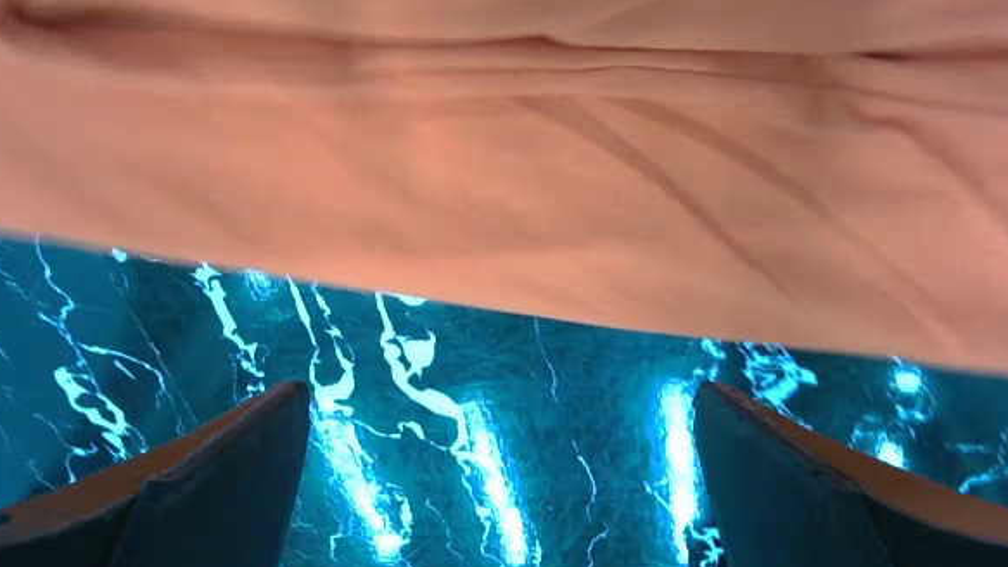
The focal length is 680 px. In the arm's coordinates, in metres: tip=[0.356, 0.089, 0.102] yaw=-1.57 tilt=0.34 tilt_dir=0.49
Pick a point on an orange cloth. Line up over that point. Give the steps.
Orange cloth: at (735, 111)
Spot straight below the gripper: (546, 215)
Error right in the picture ≈ 0.055 m
Error up in the picture ≈ 0.038 m
Picture right, in the arm's axes = (cos(yaw), sin(yaw)) = (cos(-1.57), sin(-1.57)) = (0.001, -1.000)
Picture up, in the arm's axes = (-sin(yaw), cos(yaw)) = (1.000, 0.001)
Move = error right × picture right + error up × picture up = 0.055 × (0.001, -1.000) + 0.038 × (1.000, 0.001) = (0.038, -0.055) m
New position = tip + move = (0.356, 0.089) + (0.038, -0.055) = (0.394, 0.034) m
Distance to move = √(0.038² + (-0.055)²) = 0.067 m
Already lined up (within 0.02 m)? 0.067 ≥ 0.02, so no
